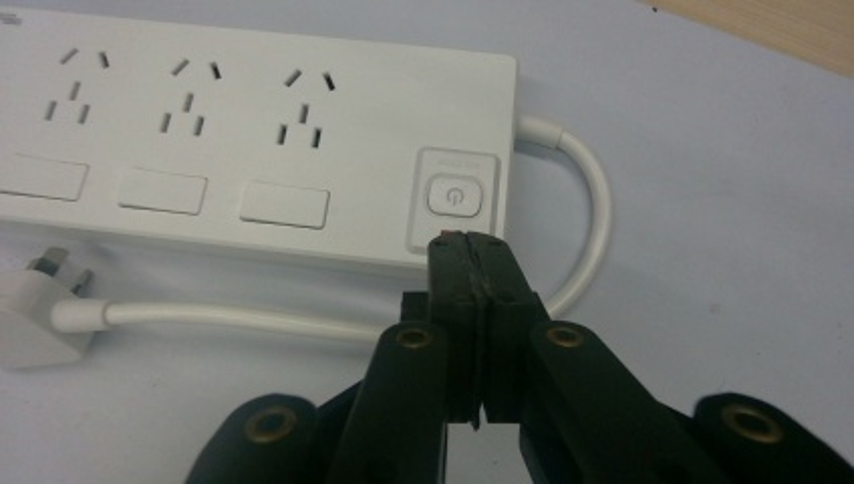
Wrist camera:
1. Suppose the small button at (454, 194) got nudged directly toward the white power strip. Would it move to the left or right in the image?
left
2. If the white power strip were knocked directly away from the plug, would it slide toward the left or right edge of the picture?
right
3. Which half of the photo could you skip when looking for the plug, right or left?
right
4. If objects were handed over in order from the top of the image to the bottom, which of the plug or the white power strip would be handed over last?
the plug
